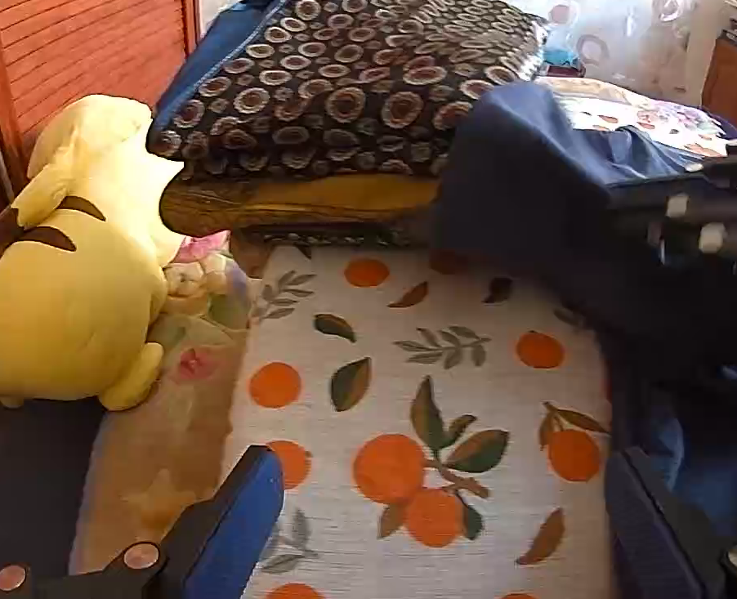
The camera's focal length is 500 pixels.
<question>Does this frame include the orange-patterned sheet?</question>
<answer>Yep.</answer>
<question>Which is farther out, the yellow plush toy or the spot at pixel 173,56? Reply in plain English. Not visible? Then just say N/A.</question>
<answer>Of the yellow plush toy and the spot at pixel 173,56, the more distant from the viewpoint is the spot at pixel 173,56.</answer>
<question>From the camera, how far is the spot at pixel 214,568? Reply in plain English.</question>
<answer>From where the picture was taken, the spot at pixel 214,568 is about 3.1 inches away.</answer>
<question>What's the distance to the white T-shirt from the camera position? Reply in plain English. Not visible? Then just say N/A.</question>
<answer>N/A</answer>
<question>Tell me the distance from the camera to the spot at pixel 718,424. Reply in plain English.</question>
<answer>The camera sees the spot at pixel 718,424 at a depth of 6.4 inches.</answer>
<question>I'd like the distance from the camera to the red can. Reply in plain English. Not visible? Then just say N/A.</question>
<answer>N/A</answer>
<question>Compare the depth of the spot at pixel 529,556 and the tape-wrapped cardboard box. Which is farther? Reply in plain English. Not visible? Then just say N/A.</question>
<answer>N/A</answer>
